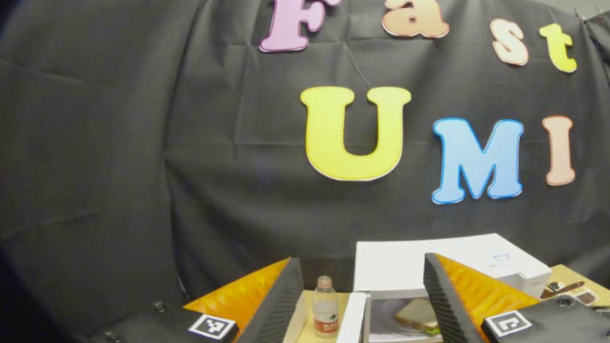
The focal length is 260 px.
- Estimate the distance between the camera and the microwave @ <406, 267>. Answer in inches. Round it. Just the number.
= 20
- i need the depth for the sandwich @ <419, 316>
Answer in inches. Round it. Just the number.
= 21
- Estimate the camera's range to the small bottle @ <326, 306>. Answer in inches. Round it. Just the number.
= 22
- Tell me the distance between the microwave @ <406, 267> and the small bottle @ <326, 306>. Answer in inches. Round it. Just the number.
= 9
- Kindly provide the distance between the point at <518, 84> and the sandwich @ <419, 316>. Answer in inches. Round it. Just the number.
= 39
